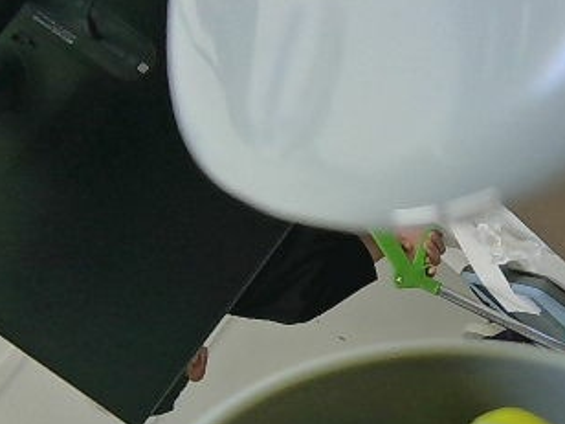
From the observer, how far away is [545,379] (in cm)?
12.3

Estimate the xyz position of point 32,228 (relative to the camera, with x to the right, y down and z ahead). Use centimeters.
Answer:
(-20.1, 1.5, 71.4)

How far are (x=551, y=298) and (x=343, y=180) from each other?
119.8cm

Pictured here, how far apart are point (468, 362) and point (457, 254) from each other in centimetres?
128.9

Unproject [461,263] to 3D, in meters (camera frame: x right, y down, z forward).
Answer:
(0.295, 0.084, 1.383)

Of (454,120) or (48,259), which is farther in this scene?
(48,259)

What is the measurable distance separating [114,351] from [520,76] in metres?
0.654

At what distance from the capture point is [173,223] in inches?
28.30

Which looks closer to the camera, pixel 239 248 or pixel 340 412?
pixel 340 412

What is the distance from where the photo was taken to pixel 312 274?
1.614m

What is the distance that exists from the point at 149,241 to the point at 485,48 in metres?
0.656

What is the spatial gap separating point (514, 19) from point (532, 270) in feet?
3.984

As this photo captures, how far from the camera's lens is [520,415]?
0.110 m

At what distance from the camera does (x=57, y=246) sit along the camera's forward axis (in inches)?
27.98

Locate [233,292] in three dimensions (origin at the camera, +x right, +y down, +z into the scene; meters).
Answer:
(-0.040, 0.067, 0.707)

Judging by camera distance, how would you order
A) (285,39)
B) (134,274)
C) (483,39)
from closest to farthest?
1. (483,39)
2. (285,39)
3. (134,274)

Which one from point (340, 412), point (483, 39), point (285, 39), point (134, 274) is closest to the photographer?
point (483, 39)

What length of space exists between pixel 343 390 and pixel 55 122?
25.53 inches

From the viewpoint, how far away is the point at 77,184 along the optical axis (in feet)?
2.374

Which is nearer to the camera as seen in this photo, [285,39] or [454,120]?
[454,120]

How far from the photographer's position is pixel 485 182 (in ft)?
0.233

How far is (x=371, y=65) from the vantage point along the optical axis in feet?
0.270

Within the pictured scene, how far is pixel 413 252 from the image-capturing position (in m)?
1.378
